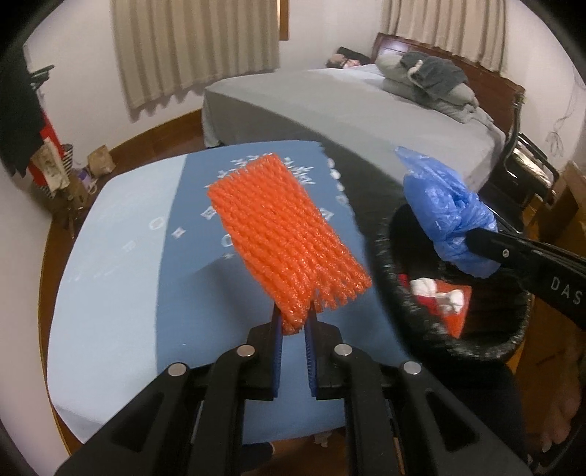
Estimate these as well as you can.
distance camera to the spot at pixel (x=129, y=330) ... 233 mm
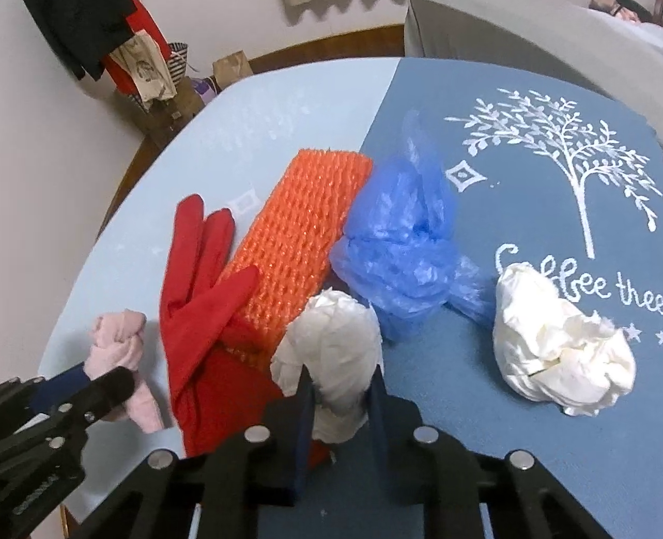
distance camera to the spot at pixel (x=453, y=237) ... 177 mm
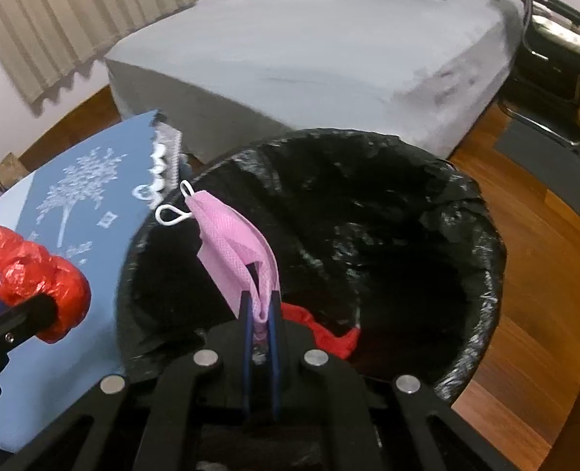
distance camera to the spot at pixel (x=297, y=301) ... 373 mm
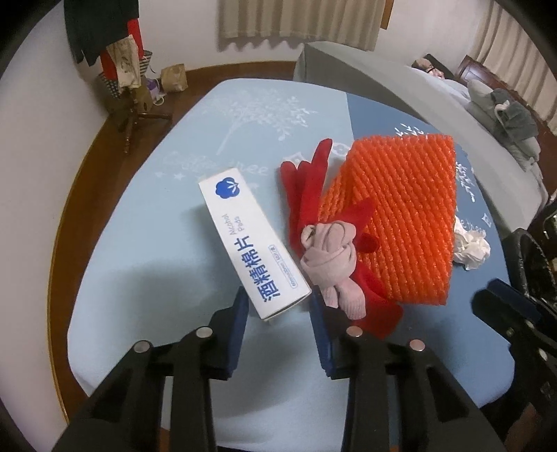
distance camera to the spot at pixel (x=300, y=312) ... 159 mm
